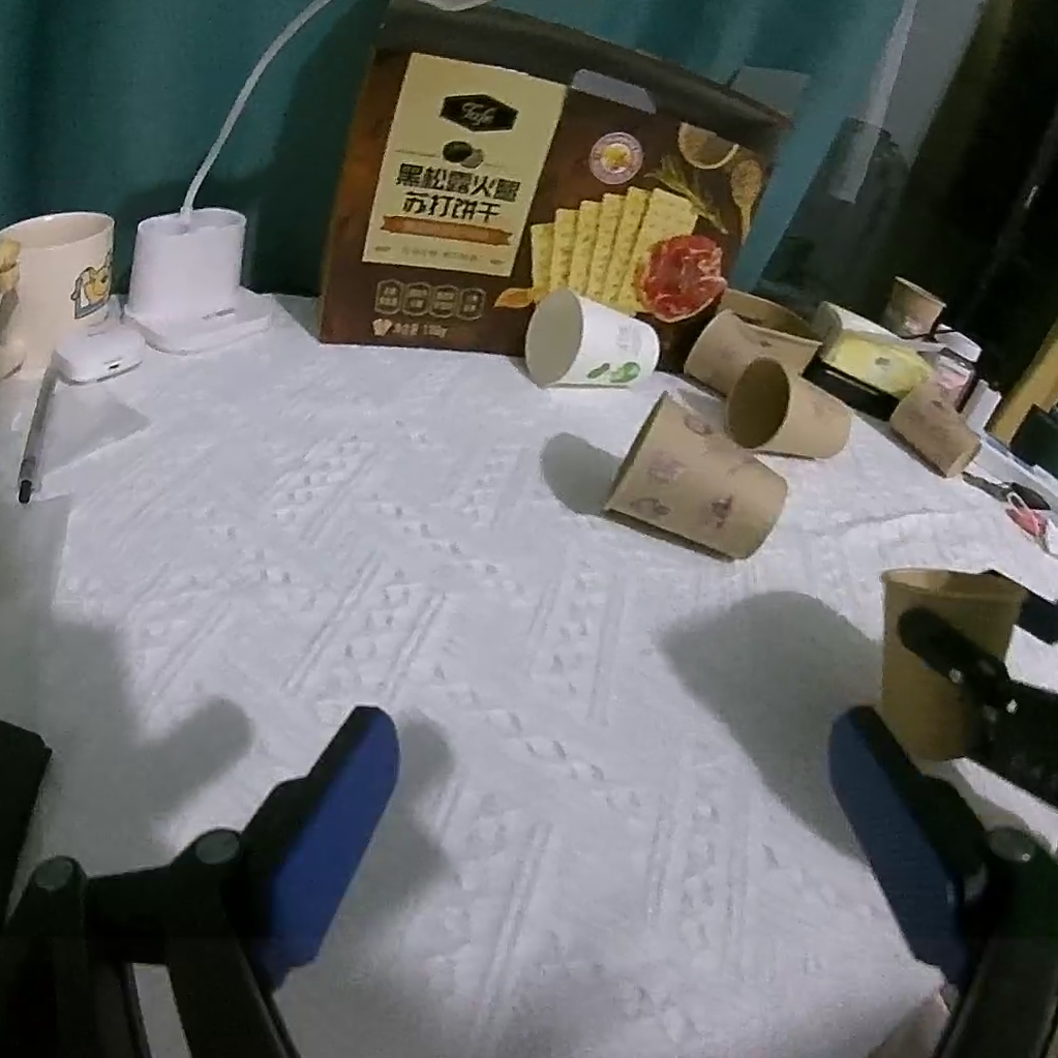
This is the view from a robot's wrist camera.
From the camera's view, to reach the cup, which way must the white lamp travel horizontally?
Right.
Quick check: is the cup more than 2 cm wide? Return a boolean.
True
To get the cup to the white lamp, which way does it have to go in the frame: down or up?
Up.
